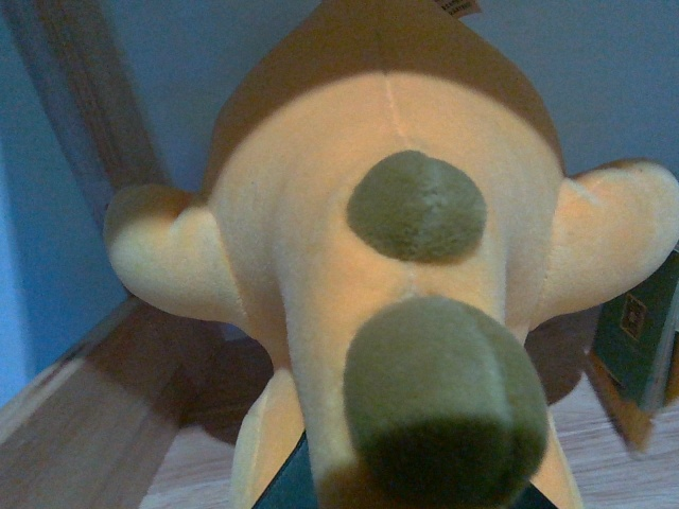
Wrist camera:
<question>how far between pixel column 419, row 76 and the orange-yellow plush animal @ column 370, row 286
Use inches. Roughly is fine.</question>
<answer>Straight line: 2 inches.</answer>
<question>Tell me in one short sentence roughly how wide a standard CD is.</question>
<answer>A standard CD is about 12 centimetres wide.</answer>
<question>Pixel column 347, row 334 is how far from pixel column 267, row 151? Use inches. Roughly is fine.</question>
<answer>Estimated: 2 inches.</answer>
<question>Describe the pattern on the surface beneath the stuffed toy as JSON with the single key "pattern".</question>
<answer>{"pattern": "wood grain"}</answer>
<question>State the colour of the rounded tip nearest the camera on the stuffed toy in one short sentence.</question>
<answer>The rounded tip is olive green.</answer>
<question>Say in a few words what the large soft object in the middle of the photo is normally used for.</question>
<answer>Cuddling and playing</answer>
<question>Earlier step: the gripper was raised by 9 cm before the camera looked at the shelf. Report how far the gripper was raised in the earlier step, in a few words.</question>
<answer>9 cm</answer>
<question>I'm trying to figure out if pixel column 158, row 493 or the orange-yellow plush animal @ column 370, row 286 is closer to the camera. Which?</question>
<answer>The orange-yellow plush animal @ column 370, row 286, I think.</answer>
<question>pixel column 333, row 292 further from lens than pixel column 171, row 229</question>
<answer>No</answer>
